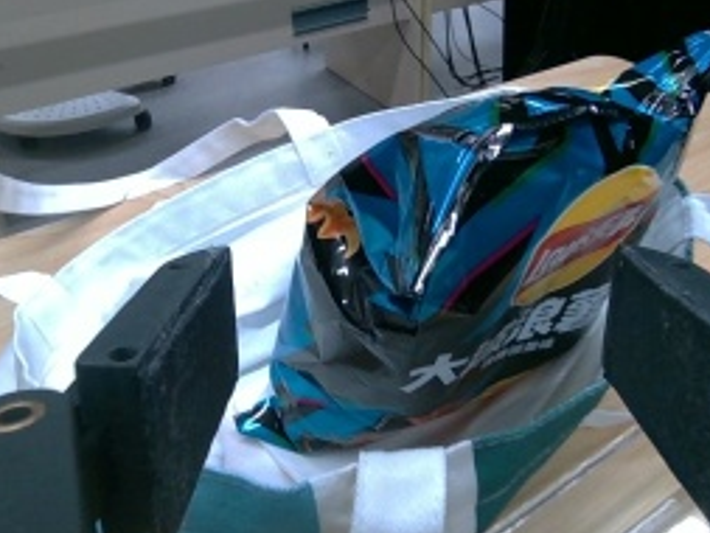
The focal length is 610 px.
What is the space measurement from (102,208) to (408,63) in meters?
1.36

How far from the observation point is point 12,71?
1221 mm

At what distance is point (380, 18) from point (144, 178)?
1207 mm

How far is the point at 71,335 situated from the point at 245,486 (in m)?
0.16

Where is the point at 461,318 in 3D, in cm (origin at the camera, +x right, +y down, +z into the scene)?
(3.1, 1.5, 17.8)

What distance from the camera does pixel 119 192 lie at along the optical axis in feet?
1.54

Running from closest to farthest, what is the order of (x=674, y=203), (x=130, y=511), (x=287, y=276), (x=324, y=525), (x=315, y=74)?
(x=130, y=511) → (x=324, y=525) → (x=674, y=203) → (x=287, y=276) → (x=315, y=74)

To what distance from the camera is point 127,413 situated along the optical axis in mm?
70

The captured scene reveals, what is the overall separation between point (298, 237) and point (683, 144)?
0.721 ft

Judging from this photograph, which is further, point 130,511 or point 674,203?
point 674,203

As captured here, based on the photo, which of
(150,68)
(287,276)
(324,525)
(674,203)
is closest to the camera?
(324,525)

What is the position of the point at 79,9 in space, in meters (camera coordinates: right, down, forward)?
(-0.556, -0.520, 1.219)

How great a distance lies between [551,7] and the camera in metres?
1.40

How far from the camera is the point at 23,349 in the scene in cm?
24.5

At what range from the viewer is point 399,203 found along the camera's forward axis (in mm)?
175

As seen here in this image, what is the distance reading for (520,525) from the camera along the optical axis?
0.26 meters

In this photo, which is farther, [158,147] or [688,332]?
[158,147]

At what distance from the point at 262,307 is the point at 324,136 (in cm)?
10.5

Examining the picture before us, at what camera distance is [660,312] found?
0.290 feet

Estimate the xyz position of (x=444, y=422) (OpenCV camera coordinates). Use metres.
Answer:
(0.035, 0.061, 0.238)

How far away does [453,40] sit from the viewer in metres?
1.78

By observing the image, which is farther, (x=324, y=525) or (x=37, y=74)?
(x=37, y=74)

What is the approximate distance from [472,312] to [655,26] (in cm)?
151.4
